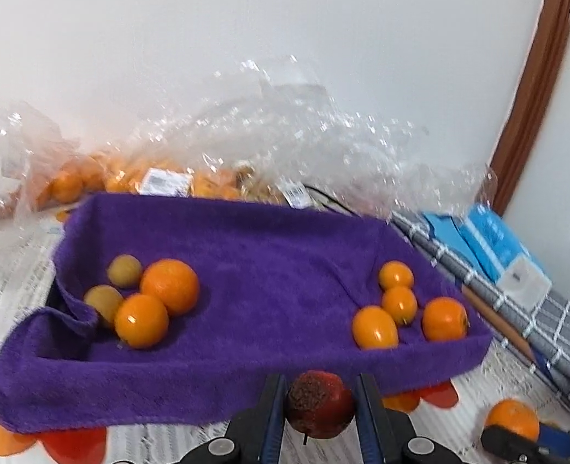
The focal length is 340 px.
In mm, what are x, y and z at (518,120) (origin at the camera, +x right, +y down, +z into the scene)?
(485, -269, 572)

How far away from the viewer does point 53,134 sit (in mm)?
295

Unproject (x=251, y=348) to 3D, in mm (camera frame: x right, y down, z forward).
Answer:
(-23, 75, 209)

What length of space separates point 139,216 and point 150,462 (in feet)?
0.71

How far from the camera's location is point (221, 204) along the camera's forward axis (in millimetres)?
330

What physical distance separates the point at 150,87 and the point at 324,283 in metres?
0.35

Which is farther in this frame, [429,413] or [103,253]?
[103,253]

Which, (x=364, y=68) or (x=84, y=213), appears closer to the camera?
(x=84, y=213)

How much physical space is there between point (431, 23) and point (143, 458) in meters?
0.66

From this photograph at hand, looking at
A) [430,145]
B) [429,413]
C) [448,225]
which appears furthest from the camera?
[430,145]

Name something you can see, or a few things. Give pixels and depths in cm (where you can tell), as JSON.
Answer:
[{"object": "purple-towelled tray", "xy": [236, 394], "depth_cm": 15.3}, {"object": "folded checked cloth", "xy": [543, 322]}, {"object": "clear plastic bags", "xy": [301, 136]}, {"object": "blue tissue pack", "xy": [505, 251], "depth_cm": 35.5}, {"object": "purple towel tray", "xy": [236, 256], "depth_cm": 30.5}]

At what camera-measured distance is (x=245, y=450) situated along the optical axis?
0.07 metres

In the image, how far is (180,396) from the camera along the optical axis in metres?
0.14

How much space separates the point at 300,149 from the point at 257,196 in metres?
0.10

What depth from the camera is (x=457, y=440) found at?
0.17 m

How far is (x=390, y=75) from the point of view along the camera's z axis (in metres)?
0.50

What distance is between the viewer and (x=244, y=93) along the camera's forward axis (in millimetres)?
441

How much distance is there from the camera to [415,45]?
47.9 centimetres
